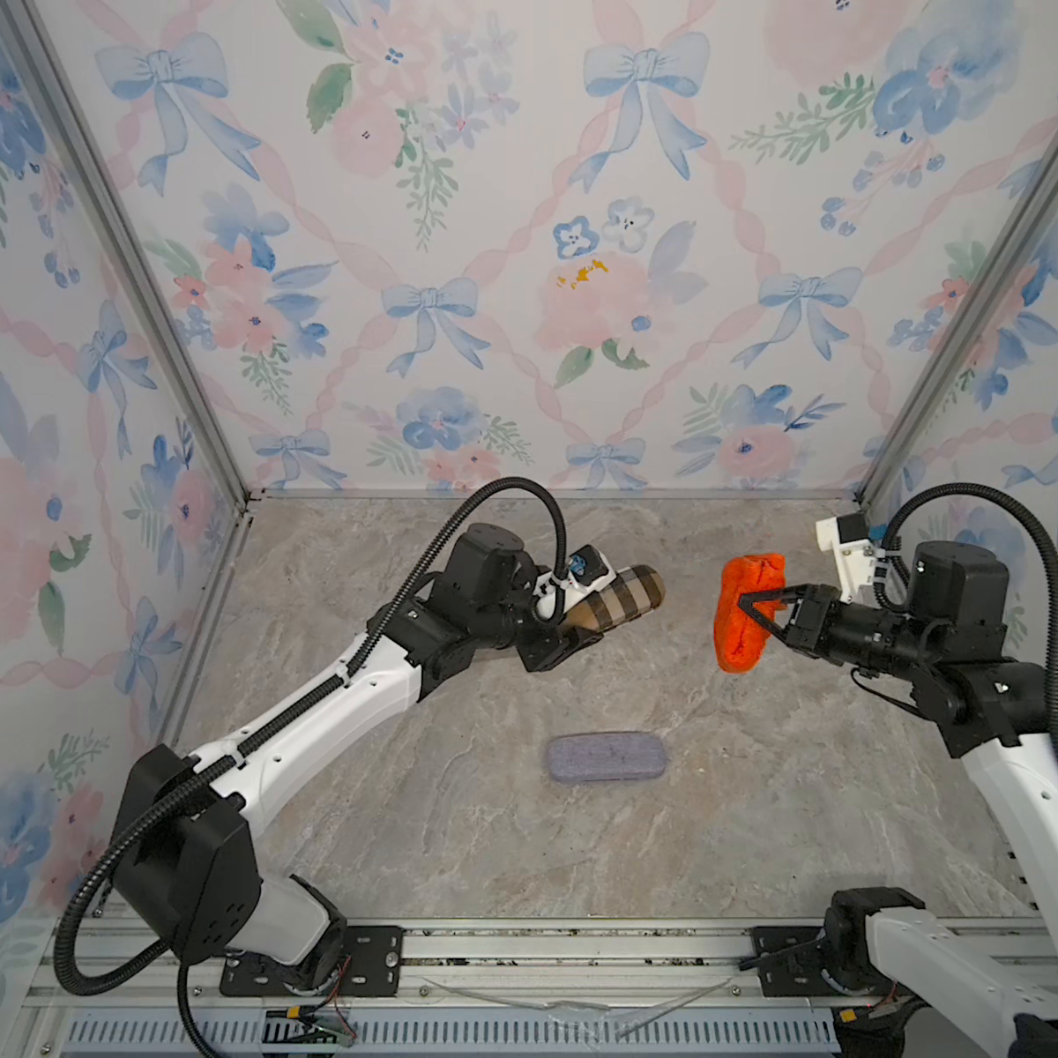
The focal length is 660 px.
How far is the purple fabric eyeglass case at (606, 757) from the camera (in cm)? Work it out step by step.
Real span ≈ 16.4 cm
Edges: (546, 757), (666, 757)
Span in the image = 666 - 546 = 120 px
Depth = focal length × real span / span in the image = 660 × 16.4 / 120 = 90.2 cm
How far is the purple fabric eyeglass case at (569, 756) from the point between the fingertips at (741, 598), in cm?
33.4
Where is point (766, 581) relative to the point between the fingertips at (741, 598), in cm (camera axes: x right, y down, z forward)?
1.9, -1.8, -2.0
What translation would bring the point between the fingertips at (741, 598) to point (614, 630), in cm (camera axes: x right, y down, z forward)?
-12.7, 4.1, 6.2
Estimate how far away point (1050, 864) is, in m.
0.436
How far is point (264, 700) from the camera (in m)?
0.972
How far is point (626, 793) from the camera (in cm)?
88.5
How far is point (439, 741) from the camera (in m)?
0.932
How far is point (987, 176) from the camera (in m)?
0.845
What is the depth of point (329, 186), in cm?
85.7
